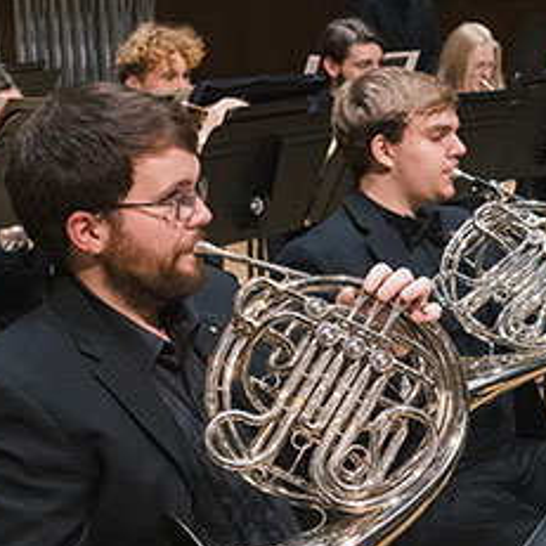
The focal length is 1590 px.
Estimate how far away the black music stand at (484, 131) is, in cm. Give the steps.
Opposite edges: (495, 91), (499, 181)
Physical span ≈ 26.1 cm
Apparent span = √((499 − 495)² + (181 − 91)²) = 90 px
Depth = focal length × physical span ÷ apparent span = 1590 × 26.1 ÷ 90 = 461.1 cm
